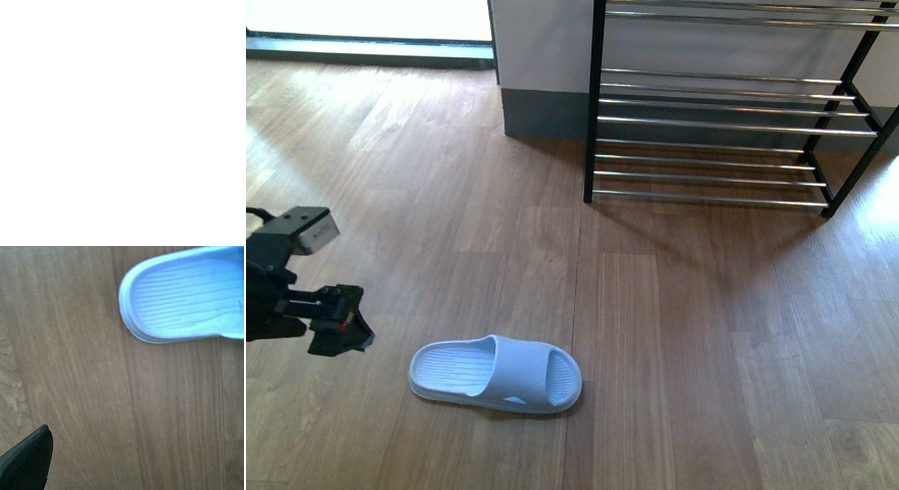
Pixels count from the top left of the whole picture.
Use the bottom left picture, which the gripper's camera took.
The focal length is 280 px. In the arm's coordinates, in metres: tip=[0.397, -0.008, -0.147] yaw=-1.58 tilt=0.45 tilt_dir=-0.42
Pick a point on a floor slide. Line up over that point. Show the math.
Floor slide: pixel (236, 285)
Going straight down, the gripper lands at: (107, 375)
Gap right in the image ≈ 0.124 m
Gap up in the image ≈ 0.096 m
Image right, in the arm's axes = (cos(yaw), sin(yaw)) = (cos(-1.58), sin(-1.58)) = (-0.009, -1.000)
Image up, in the arm's axes = (-sin(yaw), cos(yaw)) = (1.000, -0.009)
Move = gap right × image right + gap up × image up = 0.124 × (-0.009, -1.000) + 0.096 × (1.000, -0.009) = (0.095, -0.125) m
Goal = tip + move = (0.397, -0.008) + (0.095, -0.125) = (0.492, -0.133) m
Length of the move = √(0.095² + (-0.125)²) = 0.157 m
Lined up before the move (within 0.02 m)? 0.157 ≥ 0.02, so no
